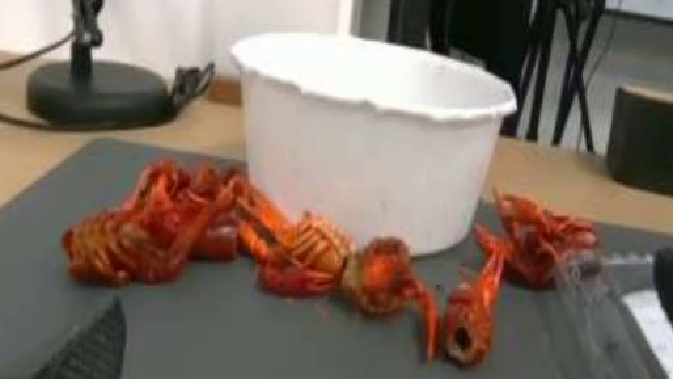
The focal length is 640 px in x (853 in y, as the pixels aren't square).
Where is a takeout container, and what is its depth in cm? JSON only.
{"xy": [369, 135], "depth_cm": 42.6}
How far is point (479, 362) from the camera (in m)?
0.370
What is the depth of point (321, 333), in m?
0.374
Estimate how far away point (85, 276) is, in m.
0.384
